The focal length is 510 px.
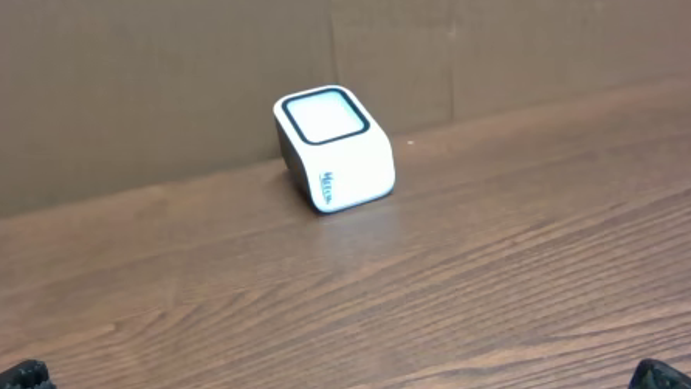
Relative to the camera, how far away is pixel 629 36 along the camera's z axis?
0.681 m

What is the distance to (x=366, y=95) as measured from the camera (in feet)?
2.070

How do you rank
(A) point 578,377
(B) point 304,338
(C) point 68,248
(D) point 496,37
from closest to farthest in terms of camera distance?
(A) point 578,377, (B) point 304,338, (C) point 68,248, (D) point 496,37

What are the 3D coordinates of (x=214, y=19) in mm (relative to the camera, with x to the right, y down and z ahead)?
(-145, -193, 553)

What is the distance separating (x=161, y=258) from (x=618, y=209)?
406 mm

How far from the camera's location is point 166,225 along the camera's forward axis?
1.663 ft

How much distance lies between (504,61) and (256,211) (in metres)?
0.372

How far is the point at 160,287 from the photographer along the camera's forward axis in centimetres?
41.4

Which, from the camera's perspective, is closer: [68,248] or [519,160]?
[68,248]

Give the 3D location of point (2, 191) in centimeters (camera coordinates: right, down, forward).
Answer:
(-42.0, -0.4, 58.3)

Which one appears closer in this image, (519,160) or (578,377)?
(578,377)

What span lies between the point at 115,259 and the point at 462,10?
1.563ft

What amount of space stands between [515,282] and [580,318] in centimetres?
5.1

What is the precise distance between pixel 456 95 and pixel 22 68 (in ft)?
1.679

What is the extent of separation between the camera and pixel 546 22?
64.5cm

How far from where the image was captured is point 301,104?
526 millimetres

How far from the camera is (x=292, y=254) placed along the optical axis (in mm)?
437

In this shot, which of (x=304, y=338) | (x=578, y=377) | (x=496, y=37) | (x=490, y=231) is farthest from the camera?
(x=496, y=37)

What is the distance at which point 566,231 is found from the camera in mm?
427

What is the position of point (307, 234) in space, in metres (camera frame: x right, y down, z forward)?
(-0.036, 0.037, 0.463)

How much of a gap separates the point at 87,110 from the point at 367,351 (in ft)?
1.445

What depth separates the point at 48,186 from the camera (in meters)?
0.592
